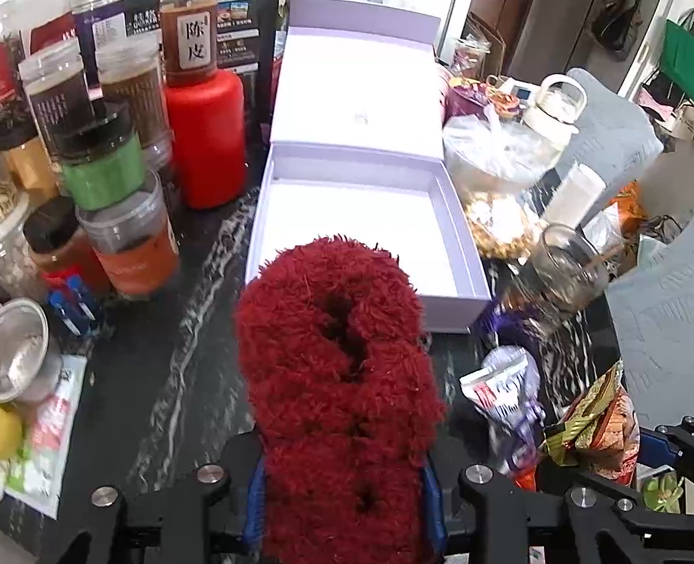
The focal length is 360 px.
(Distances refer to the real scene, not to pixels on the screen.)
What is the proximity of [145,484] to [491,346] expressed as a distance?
0.35 metres

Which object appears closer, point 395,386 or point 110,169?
point 395,386

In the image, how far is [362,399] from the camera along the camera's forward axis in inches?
3.26

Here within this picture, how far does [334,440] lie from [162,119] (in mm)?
326

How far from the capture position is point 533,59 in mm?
2680

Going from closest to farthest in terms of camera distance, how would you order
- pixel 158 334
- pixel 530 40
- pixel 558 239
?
pixel 158 334
pixel 558 239
pixel 530 40

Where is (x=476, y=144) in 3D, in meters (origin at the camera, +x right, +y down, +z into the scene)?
(0.167, -0.180, 0.424)

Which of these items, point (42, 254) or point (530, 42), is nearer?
point (42, 254)

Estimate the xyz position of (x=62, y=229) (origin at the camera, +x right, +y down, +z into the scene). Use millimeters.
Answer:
(-247, -52, 242)

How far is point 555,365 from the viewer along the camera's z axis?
1.155 ft

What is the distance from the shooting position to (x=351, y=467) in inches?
3.08

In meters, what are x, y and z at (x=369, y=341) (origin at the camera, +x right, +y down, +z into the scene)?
(0.006, 0.015, 0.092)

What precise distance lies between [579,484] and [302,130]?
444mm

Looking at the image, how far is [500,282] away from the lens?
41.3cm

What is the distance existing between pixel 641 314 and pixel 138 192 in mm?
802

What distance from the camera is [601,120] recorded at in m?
0.65

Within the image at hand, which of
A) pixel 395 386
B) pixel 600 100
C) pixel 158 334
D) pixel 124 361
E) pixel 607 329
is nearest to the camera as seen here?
pixel 395 386

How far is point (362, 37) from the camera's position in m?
0.46

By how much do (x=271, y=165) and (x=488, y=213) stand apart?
0.27 meters

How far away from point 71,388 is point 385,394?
0.32 m

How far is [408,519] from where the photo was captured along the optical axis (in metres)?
0.07

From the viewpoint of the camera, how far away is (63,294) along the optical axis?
0.26 metres

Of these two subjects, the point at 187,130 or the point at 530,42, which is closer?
the point at 187,130
